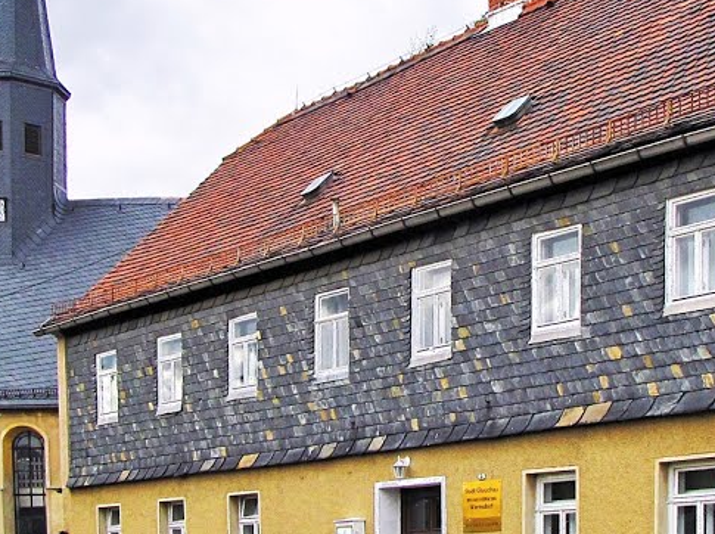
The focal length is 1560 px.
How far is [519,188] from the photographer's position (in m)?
17.5

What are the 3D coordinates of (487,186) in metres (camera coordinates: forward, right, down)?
(18.01, 1.50, -0.93)

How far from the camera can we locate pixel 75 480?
27478 mm

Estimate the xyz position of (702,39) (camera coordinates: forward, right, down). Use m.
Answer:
(17.85, 3.94, -2.60)

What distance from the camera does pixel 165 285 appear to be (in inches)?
966

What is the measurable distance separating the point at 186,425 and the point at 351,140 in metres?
5.12

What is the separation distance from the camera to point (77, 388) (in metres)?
27.9

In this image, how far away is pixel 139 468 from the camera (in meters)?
25.4

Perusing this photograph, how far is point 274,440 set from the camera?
72.1ft

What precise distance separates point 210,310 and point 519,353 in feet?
24.4

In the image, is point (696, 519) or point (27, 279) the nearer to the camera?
point (696, 519)

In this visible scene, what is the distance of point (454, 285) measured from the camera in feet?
61.6

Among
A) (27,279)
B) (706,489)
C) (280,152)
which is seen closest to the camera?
(706,489)

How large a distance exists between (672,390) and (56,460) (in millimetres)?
28637

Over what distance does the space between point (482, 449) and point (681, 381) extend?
3228 mm

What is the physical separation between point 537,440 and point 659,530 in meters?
2.00

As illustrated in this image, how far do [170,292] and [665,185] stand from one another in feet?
33.6

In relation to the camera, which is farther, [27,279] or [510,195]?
[27,279]

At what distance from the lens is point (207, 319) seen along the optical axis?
2389cm

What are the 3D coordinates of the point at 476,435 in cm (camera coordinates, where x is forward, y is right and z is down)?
(1805, 138, 195)

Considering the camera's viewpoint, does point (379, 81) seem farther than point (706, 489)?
Yes

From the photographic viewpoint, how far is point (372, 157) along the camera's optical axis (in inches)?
895

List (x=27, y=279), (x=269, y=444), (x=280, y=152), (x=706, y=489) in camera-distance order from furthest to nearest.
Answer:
(x=27, y=279) > (x=280, y=152) > (x=269, y=444) > (x=706, y=489)
